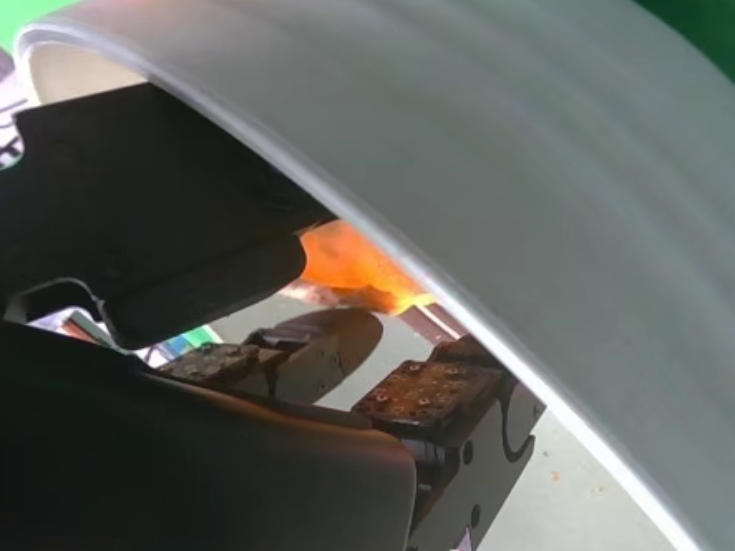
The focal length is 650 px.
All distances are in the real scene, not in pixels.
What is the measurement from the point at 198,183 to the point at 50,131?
0.021m

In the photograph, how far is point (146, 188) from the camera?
100 millimetres

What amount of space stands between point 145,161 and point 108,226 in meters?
0.012

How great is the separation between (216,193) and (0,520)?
0.057m

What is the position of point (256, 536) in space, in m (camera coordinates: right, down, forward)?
(-0.014, 0.033, 0.081)

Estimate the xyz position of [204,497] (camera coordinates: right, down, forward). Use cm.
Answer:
(-1.9, 2.6, 7.6)

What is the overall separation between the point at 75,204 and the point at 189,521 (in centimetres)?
4.7

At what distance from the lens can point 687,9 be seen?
12.1 cm

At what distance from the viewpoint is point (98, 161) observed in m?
0.097

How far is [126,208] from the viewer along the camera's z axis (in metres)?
0.097

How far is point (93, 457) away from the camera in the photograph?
0.225 ft

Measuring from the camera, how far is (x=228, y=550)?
0.078m

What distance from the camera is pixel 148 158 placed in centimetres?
10.1

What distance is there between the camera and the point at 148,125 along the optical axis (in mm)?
102

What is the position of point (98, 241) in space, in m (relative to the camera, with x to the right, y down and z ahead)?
(-0.037, -0.005, 0.094)

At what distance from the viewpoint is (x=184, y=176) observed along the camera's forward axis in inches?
4.06
